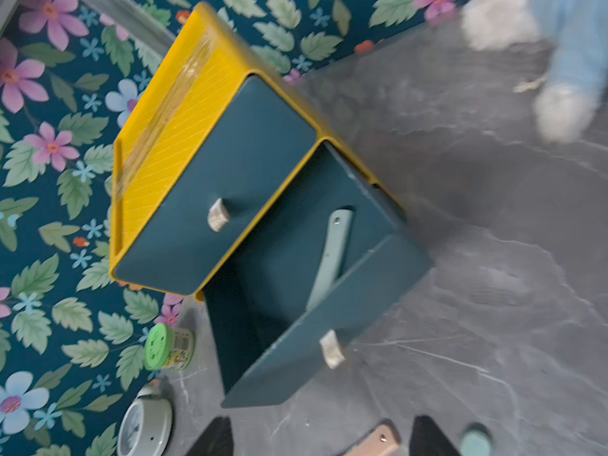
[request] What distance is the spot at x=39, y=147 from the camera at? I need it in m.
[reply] 0.554 m
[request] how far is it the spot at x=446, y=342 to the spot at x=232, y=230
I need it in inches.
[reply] 8.2 in
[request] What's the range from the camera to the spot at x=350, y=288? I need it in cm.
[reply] 21.8 cm
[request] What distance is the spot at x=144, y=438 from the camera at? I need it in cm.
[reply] 48.3 cm
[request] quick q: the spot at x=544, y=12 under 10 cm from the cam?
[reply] no
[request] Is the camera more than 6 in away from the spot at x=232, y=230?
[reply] yes
